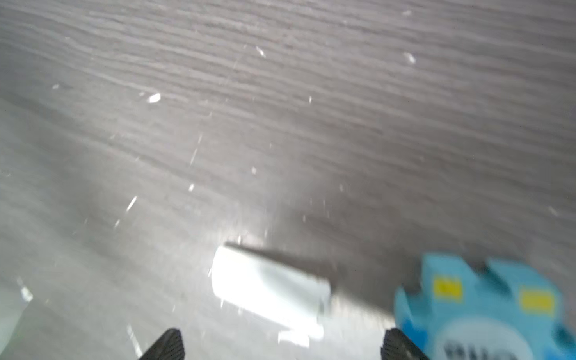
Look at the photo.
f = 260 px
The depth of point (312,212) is 4.7 in.
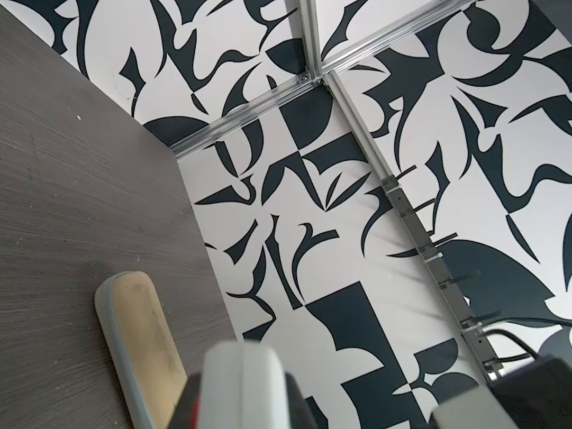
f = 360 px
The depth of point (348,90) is 36.0 in.
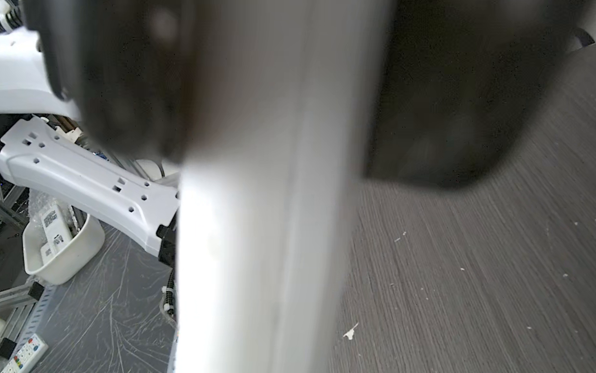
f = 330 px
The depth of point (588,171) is 16.0 in.
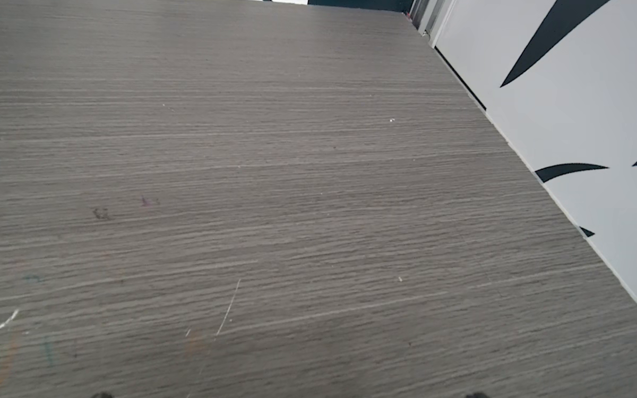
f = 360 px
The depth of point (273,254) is 7.5 in.
